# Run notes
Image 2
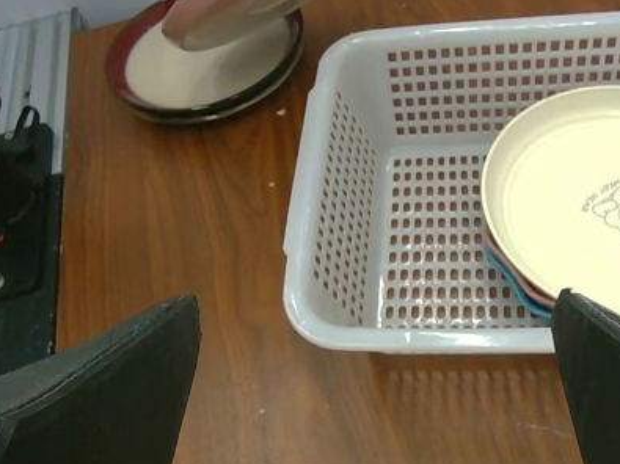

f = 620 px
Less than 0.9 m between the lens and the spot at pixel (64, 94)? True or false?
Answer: True.
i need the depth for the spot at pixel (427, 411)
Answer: From the viewpoint of this photo, the spot at pixel (427, 411) is 0.41 m away.
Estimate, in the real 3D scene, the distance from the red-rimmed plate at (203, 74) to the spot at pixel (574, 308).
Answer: Measured point to point, the red-rimmed plate at (203, 74) and the spot at pixel (574, 308) are 0.57 m apart.
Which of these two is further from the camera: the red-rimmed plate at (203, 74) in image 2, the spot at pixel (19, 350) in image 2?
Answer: Between the spot at pixel (19, 350) in image 2 and the red-rimmed plate at (203, 74) in image 2, the one that lies farther from the camera is the red-rimmed plate at (203, 74) in image 2.
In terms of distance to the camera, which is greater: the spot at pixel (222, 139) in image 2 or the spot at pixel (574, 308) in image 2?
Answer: From the camera's viewpoint, the farther of the spot at pixel (222, 139) in image 2 and the spot at pixel (574, 308) in image 2 is the spot at pixel (222, 139) in image 2.
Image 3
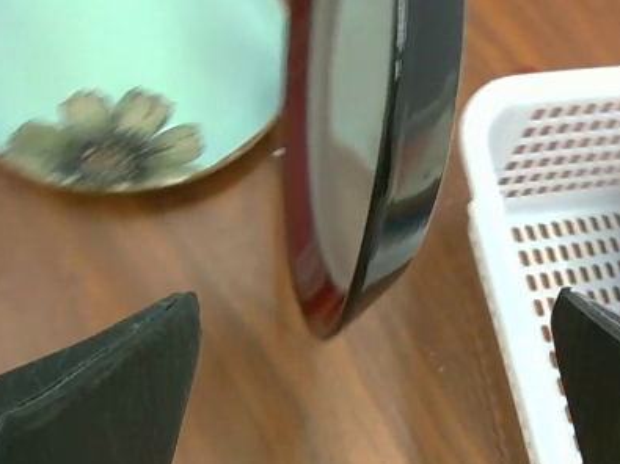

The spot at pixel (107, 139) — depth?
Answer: Measured from the camera, the spot at pixel (107, 139) is 0.36 m away.
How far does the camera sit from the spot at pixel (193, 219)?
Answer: The estimated depth of the spot at pixel (193, 219) from the camera is 0.36 m.
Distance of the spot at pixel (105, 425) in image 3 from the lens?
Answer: Relative to the camera, the spot at pixel (105, 425) in image 3 sits at a depth of 0.10 m.
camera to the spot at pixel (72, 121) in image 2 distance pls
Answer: The camera is separated from the spot at pixel (72, 121) in image 2 by 0.66 m.
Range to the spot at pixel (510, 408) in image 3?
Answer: In camera coordinates, the spot at pixel (510, 408) in image 3 has a depth of 0.34 m.
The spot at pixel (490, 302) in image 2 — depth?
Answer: The camera sees the spot at pixel (490, 302) in image 2 at a depth of 0.44 m.
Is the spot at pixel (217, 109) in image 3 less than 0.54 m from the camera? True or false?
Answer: True.
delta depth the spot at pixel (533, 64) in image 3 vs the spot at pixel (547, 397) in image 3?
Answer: Relative to the spot at pixel (547, 397) in image 3, the spot at pixel (533, 64) in image 3 is further back by 0.19 m.
